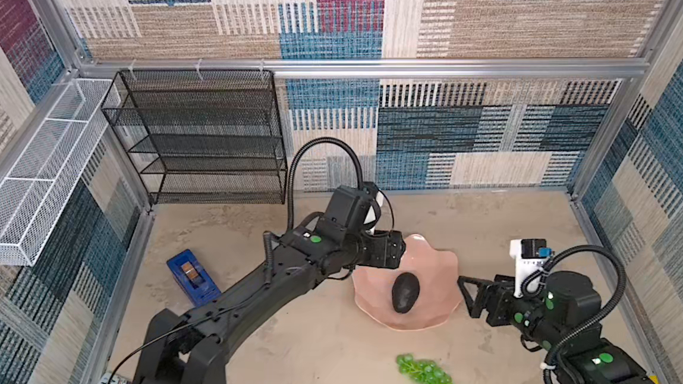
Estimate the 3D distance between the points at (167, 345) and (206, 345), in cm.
7.6
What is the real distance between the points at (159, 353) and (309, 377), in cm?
46.9
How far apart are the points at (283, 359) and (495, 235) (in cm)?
60.9
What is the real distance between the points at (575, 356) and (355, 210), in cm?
35.8
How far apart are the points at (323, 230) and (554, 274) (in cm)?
33.5
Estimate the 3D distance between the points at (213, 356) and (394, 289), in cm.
58.1
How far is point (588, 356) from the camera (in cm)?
58.8
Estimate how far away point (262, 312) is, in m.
0.556
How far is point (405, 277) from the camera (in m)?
1.006
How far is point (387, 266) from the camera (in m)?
0.777
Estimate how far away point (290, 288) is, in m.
0.589
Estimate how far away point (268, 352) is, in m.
0.952
